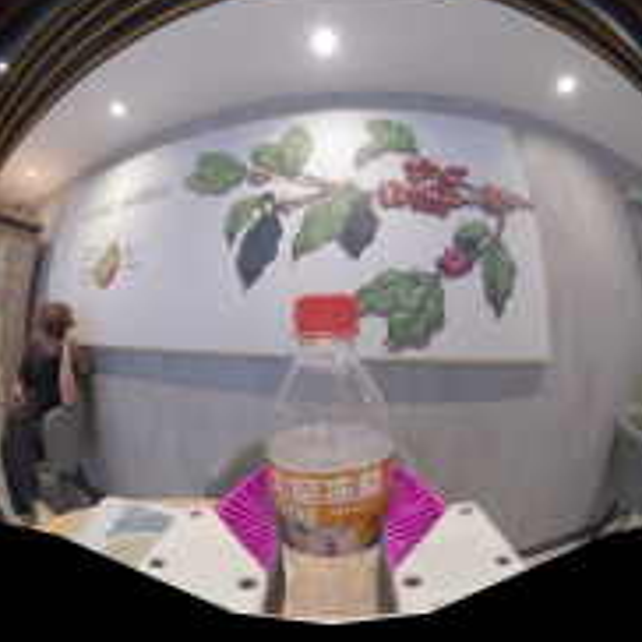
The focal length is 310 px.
(1) How far is the spot at pixel (435,111) from me, looking through this camera? Give it in cm.
Solution: 121 centimetres
(2) How far is the spot at pixel (516,481) from me, looking through this camera? Give it in cm.
Solution: 102 centimetres
(3) How far is the spot at pixel (520,192) from me, looking through this camera? Give it in cm.
Solution: 111 centimetres
(4) How far is the spot at pixel (513,446) from me, looking through this camera? Give it in cm.
Solution: 104 centimetres
(5) How far is the spot at pixel (555,262) from me, looking through this camera? Give it in cm.
Solution: 108 centimetres
(6) How far is the spot at pixel (283,231) from me, looking through this camera? Give it in cm.
Solution: 124 centimetres
